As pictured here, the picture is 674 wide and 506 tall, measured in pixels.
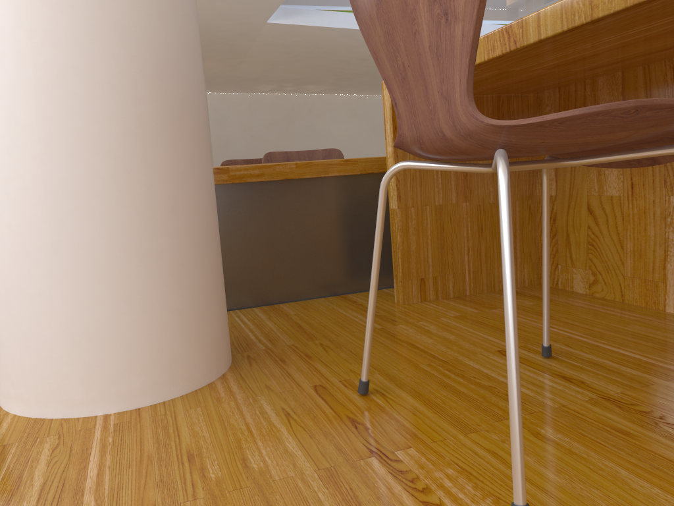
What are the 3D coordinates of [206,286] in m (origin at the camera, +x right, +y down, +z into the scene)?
(-0.24, 0.06, 1.06)

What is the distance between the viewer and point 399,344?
1.22 meters

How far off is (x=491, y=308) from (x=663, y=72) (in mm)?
652

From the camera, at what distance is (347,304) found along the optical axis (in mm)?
1642

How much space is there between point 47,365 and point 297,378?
41cm

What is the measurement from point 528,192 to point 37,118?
1.29 m

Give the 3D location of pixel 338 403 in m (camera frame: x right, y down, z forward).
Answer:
(0.00, 0.24, 0.92)

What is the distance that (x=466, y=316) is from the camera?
141 centimetres

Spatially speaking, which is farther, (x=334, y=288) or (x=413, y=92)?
(x=334, y=288)

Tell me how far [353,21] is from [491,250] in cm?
732

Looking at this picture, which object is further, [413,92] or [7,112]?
[7,112]

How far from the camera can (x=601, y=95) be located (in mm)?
1431

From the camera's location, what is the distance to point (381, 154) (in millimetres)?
13513

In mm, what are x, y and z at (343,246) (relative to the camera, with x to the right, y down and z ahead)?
(19, -19, 1781)

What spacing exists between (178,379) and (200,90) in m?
0.52

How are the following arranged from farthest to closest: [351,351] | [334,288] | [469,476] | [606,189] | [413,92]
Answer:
[334,288], [606,189], [351,351], [413,92], [469,476]

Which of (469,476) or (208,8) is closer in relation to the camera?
(469,476)

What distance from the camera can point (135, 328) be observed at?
955 mm

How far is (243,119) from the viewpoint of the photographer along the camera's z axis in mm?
12403

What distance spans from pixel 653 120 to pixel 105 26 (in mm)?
776

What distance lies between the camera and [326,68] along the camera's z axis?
1061 centimetres

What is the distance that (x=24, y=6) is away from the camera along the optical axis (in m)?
0.87

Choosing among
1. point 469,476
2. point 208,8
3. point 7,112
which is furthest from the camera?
point 208,8
